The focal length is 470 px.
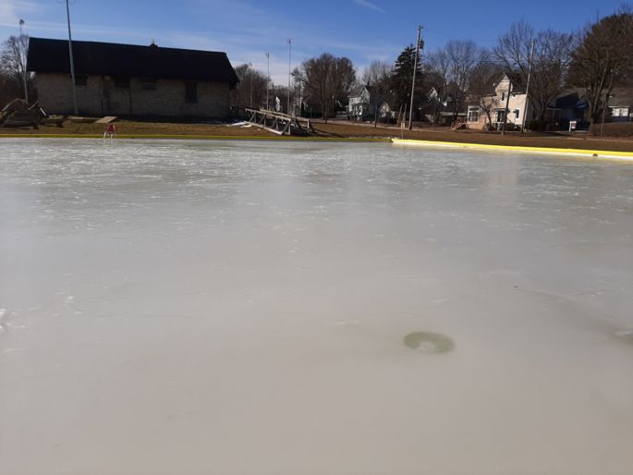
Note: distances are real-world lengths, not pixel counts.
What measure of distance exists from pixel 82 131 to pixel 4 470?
24832 millimetres

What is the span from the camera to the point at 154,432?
182 cm

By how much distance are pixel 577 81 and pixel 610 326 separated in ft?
151

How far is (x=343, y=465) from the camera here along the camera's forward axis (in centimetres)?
169

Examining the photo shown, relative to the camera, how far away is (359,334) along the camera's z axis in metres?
2.67

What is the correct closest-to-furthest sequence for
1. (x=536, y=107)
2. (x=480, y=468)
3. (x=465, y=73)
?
(x=480, y=468), (x=536, y=107), (x=465, y=73)

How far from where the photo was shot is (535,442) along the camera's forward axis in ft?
5.98

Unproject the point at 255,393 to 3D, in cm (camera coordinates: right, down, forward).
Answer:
(-27, 70, 208)

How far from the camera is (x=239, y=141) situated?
73.8ft

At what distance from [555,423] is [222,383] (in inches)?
56.9

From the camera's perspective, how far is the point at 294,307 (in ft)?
9.84

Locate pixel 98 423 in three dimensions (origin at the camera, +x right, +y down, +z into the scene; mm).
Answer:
(-876, 748, 1872)

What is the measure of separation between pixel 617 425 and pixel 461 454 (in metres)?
0.71

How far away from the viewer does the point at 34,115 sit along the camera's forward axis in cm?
2452

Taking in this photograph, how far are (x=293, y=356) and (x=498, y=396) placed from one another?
1.00m

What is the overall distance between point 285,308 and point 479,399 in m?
1.32

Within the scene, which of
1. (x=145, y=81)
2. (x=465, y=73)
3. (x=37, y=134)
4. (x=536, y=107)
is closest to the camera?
(x=37, y=134)

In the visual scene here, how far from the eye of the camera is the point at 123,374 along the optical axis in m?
2.21

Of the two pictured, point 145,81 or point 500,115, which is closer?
point 145,81

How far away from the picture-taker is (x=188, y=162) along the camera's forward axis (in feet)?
38.8

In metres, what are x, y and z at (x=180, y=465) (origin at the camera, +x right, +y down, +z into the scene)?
(-0.49, 0.82, 1.68)

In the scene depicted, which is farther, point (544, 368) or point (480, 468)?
point (544, 368)

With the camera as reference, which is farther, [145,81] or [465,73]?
[465,73]
